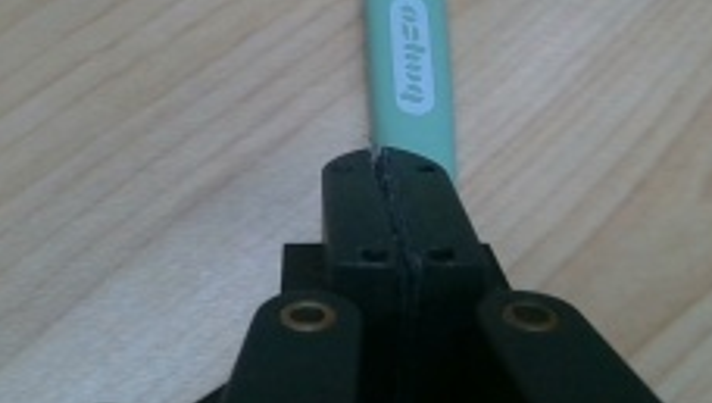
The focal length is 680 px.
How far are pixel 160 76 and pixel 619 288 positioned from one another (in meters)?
0.091

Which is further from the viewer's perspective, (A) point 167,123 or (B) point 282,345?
(A) point 167,123

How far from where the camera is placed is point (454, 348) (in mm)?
80

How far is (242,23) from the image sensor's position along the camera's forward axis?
0.424 ft

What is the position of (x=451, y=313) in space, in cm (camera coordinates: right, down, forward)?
(1.1, 1.3, 7.9)

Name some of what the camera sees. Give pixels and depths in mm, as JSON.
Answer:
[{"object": "teal utensil handle", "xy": [413, 51], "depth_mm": 115}]

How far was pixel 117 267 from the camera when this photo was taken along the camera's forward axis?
0.113 meters

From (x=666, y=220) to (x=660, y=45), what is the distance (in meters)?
0.036

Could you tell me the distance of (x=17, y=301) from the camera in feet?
0.359

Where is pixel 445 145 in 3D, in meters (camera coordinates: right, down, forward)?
(0.014, -0.009, 0.106)

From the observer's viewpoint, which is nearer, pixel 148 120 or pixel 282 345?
pixel 282 345

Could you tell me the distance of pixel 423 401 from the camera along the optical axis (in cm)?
8.2

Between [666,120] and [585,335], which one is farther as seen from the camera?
[666,120]

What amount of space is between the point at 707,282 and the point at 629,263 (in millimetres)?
14

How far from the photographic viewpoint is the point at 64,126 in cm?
11.9

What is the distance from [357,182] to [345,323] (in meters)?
0.027

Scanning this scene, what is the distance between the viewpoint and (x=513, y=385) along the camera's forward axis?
0.214ft

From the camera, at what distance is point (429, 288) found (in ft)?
0.255
